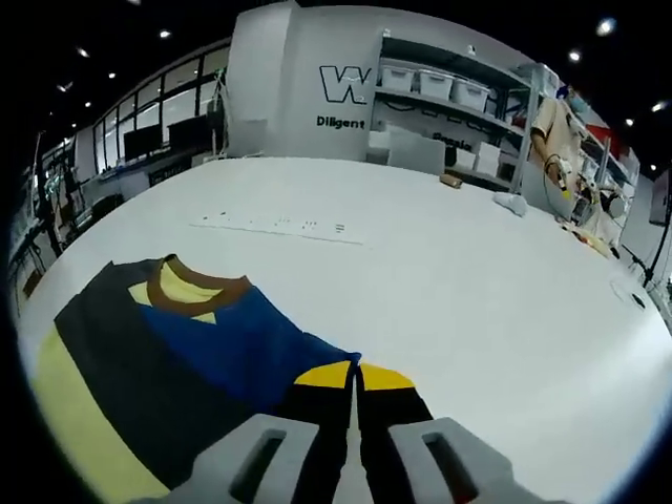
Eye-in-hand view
Q: quick q: point [301, 79] under 100 centimetres from the cam?
[a] Yes [b] No
A: b
Q: Distance to point [397, 256] exceeds distance to point [235, 268] by how much?
[a] 4.7 centimetres [b] 1.4 centimetres [c] 8.7 centimetres [d] 2.5 centimetres
A: a
Q: How far off is point [400, 171] from whoever took this picture?
[a] 72.1 centimetres [b] 38.8 centimetres
A: a
Q: How far does point [331, 232] lie from the point of view of this shot?
[a] 30.0 centimetres [b] 124.6 centimetres [c] 61.2 centimetres [d] 14.7 centimetres
A: a
Q: Give me the depth of point [314, 286].
[a] 9.7 centimetres [b] 21.0 centimetres
A: b
